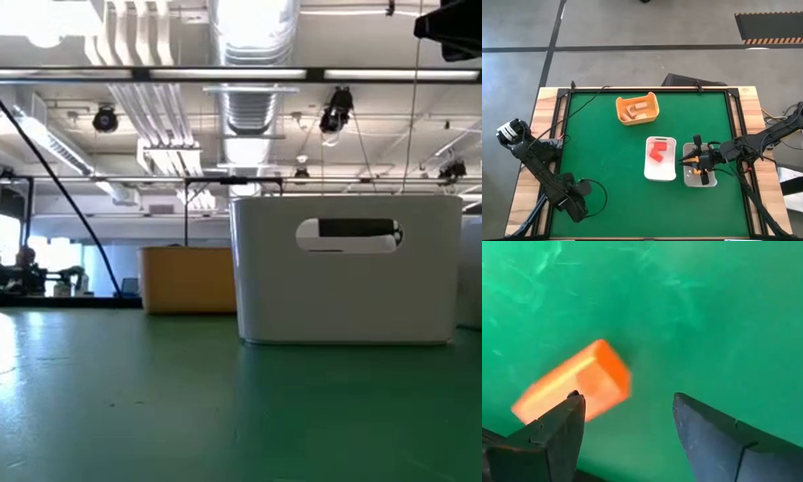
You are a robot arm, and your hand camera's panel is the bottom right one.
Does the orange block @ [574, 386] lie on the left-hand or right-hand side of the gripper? Left
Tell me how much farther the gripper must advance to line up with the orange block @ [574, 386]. Approximately 3 cm
